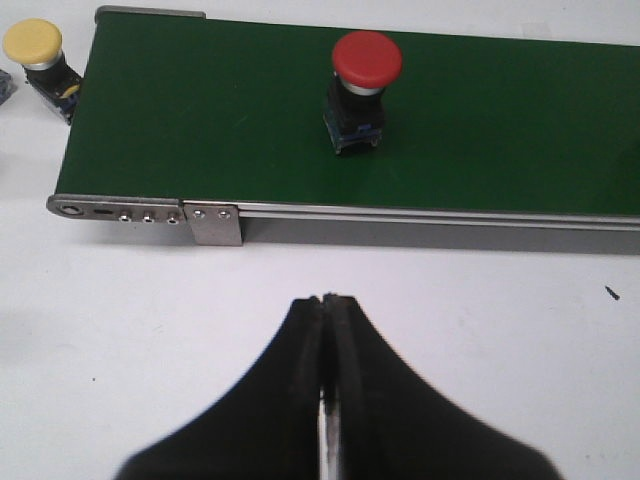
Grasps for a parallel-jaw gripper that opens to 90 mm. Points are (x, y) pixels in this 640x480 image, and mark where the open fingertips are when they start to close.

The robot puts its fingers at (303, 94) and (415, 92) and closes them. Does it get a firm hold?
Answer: Yes

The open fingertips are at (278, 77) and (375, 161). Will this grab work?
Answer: No

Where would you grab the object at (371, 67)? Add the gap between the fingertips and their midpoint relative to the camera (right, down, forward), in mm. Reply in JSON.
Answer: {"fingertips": [[310, 81], [408, 104]], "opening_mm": 61, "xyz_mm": [23, -76, 299]}

